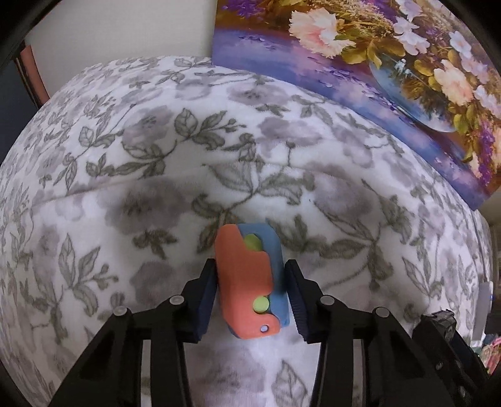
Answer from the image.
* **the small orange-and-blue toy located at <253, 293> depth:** 10.1 cm
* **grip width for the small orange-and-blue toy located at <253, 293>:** 3.8 cm
